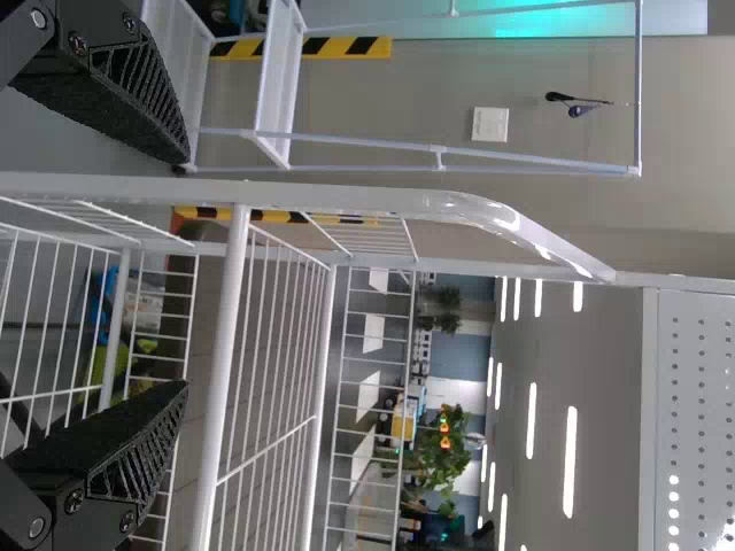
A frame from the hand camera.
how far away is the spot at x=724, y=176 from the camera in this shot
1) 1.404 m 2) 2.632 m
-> 1
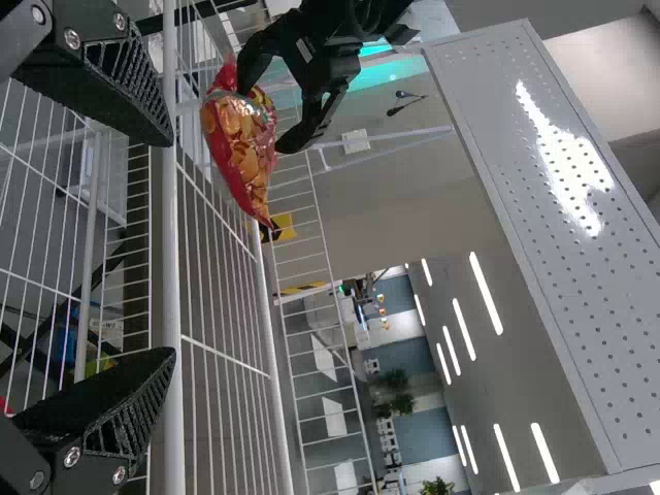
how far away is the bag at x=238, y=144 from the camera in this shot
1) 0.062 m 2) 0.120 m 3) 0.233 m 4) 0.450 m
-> 4
